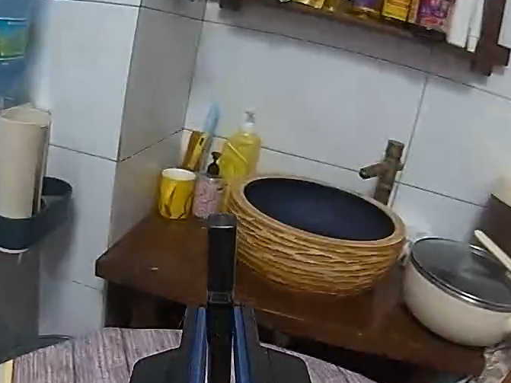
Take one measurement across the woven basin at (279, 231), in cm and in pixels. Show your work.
Actual size ≈ 32.3 cm
Edge pixels: (232, 212), (394, 262)
Apparent size = √((394 - 232)² + (262 - 212)²) = 170 px
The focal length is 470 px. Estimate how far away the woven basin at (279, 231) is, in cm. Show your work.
Depth = focal length × actual size / apparent size = 470 × 32.3 / 170 = 89.3 cm
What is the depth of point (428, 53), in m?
1.036
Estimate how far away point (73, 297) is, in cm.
99.7
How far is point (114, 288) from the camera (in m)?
0.964
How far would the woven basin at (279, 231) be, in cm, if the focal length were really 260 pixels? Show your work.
Depth = focal length × actual size / apparent size = 260 × 32.3 / 170 = 49.4 cm
